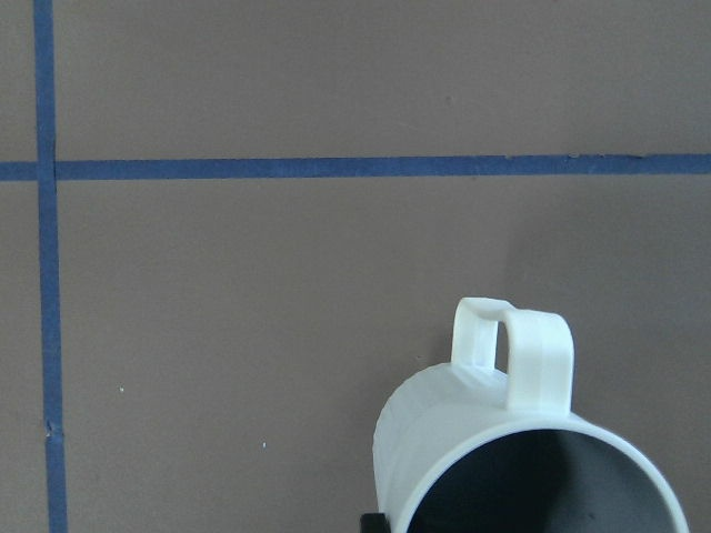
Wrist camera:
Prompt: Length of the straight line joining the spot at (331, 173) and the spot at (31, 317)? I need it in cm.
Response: Approx. 17.3 centimeters

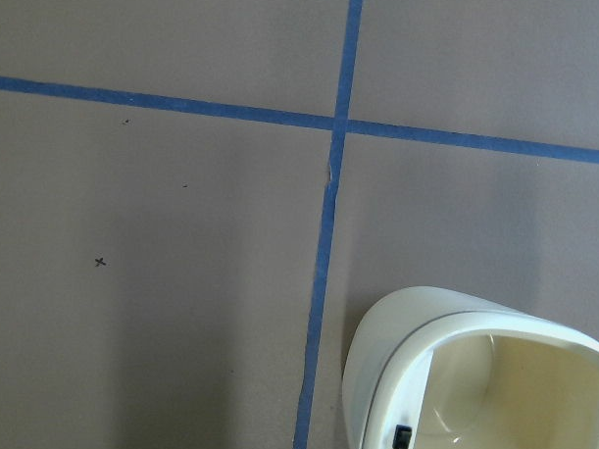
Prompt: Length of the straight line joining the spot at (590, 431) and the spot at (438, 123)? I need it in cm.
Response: Approx. 22.1 centimeters

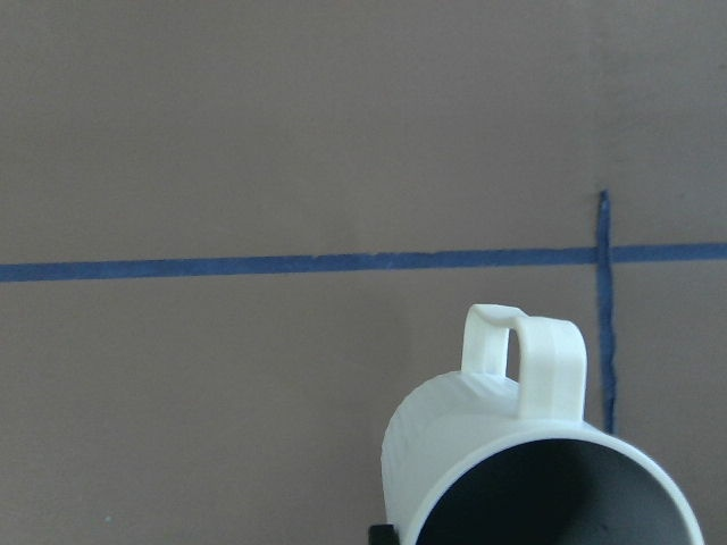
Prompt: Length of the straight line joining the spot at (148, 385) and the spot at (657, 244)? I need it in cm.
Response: Approx. 30.5 centimeters

